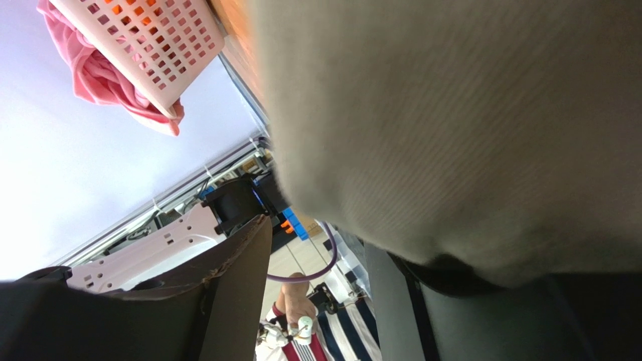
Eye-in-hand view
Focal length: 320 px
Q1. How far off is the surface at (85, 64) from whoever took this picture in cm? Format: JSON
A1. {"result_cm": 35.0}

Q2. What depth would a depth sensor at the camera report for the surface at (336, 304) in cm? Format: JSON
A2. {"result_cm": 115.0}

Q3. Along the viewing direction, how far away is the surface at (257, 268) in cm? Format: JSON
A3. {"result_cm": 11.8}

